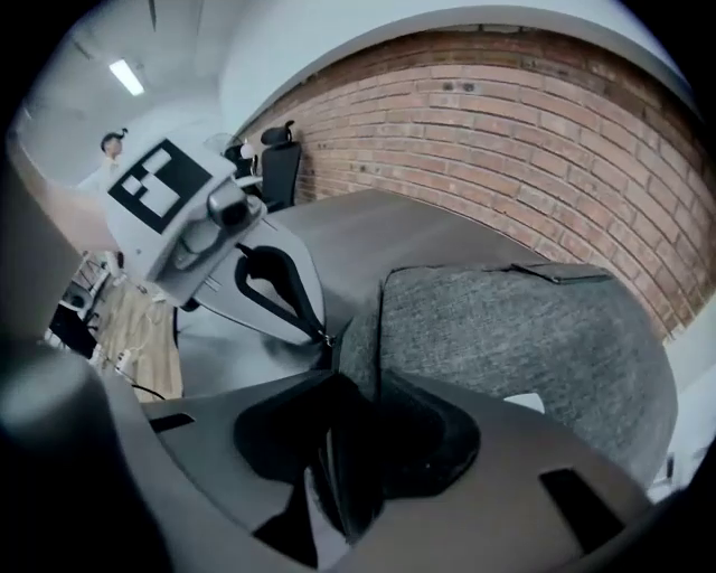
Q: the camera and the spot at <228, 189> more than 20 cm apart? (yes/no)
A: no
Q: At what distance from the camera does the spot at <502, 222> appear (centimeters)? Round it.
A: 43 cm
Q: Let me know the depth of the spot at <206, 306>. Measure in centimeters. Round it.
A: 9 cm
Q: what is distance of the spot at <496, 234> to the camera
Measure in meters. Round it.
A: 0.44 m
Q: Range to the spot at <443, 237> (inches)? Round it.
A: 15 in
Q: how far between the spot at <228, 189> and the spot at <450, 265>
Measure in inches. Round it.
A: 13 in
